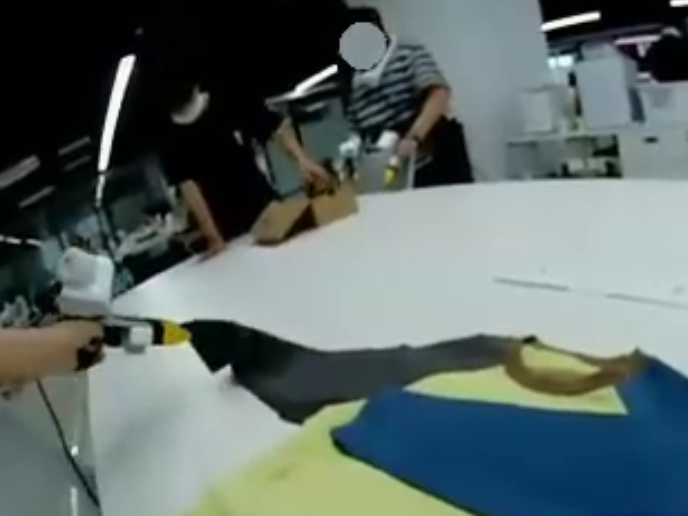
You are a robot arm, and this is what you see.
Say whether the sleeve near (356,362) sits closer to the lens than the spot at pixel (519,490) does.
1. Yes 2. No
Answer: 2.
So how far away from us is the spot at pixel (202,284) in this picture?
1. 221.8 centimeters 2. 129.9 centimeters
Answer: 2.
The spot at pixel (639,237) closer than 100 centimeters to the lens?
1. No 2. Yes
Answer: 2.
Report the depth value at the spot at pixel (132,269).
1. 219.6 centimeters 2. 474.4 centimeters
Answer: 2.
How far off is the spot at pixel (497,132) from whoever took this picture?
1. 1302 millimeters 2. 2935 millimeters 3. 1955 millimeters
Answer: 2.
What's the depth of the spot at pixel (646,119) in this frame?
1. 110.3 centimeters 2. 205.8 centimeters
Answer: 2.
